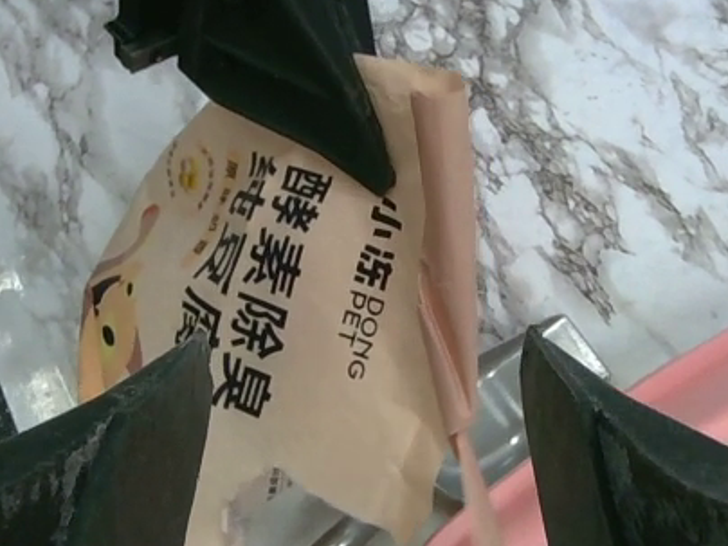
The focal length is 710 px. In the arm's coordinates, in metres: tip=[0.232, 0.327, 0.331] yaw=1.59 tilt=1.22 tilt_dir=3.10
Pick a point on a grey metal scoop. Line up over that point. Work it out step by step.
Grey metal scoop: at (500, 427)
Going straight down, the gripper lands at: (329, 421)
Offset right in the image ≈ 0.123 m
Offset up in the image ≈ 0.020 m
Image right, in the arm's axes = (cos(yaw), sin(yaw)) = (cos(1.59), sin(1.59)) = (-0.019, 1.000)
Image up, in the arm's axes = (-sin(yaw), cos(yaw)) = (-1.000, -0.019)
Move = offset right × image right + offset up × image up = 0.123 × (-0.019, 1.000) + 0.020 × (-1.000, -0.019) = (-0.022, 0.123) m
Target = tip + move = (0.232, 0.327) + (-0.022, 0.123) = (0.210, 0.450) m
Distance to move = √((-0.022)² + 0.123²) = 0.125 m
Lined up before moving (within 0.02 m)? 0.125 ≥ 0.02, so no
